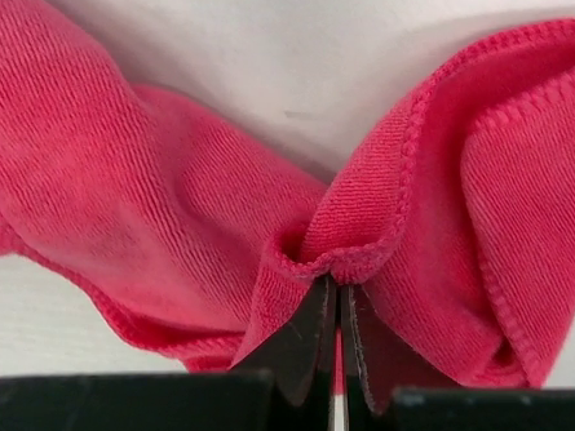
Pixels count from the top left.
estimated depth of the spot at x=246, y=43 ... 16 centimetres
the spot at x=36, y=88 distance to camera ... 15 centimetres
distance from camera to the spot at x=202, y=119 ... 16 centimetres
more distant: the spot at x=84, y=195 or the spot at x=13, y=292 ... the spot at x=13, y=292
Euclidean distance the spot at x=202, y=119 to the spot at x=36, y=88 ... 4 centimetres
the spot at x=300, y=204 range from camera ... 16 centimetres
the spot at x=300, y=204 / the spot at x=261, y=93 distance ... 4 centimetres
